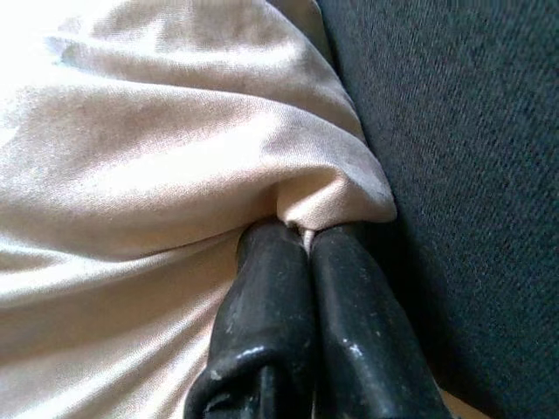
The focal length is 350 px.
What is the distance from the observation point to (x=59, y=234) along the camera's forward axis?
0.087 m

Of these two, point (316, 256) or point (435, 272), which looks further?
point (435, 272)

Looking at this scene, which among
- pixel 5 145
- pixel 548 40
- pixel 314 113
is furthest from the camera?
pixel 314 113

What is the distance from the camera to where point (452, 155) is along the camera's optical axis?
9.1 cm

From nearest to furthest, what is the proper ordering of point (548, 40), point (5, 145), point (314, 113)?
point (548, 40) < point (5, 145) < point (314, 113)

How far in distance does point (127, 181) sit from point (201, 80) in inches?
1.31

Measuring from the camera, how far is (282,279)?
6.2 centimetres

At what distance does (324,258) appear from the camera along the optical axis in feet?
0.227

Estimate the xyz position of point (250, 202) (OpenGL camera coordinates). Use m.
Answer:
(-0.006, 0.001, -0.082)

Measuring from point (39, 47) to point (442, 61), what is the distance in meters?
0.104

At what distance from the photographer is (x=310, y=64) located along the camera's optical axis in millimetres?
112

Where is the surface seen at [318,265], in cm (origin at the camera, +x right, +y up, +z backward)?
(0.8, -1.2, -6.9)

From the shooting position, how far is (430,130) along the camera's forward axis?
0.095 metres

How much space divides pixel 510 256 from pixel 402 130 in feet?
0.141

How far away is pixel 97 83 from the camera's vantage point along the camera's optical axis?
0.085 meters

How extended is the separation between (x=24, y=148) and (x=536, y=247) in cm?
12.1

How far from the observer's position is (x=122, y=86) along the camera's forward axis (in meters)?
0.086

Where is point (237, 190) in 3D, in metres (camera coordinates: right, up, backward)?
(-0.009, 0.003, -0.079)

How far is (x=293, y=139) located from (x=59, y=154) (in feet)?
0.185

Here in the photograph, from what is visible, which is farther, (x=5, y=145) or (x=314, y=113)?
(x=314, y=113)

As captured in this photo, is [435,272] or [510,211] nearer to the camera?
[510,211]

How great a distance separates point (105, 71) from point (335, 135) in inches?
2.48

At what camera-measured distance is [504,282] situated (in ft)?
0.296
